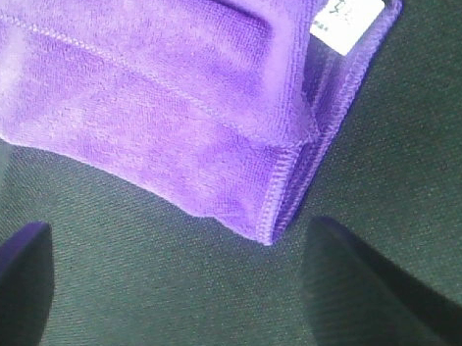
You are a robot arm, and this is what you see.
Q1. How should I move — left/right, up/down — so the gripper aims at the small white tag at pixel [352, 9]?
1) left by 0.069 m, up by 0.048 m 2) right by 0.069 m, down by 0.048 m 3) right by 0.069 m, up by 0.048 m 4) left by 0.069 m, down by 0.048 m
A1. 3

Q2. Looking at the image, is the towel at pixel [133, 43] situated on the gripper's left or right?
1) left 2) right
A2. 1

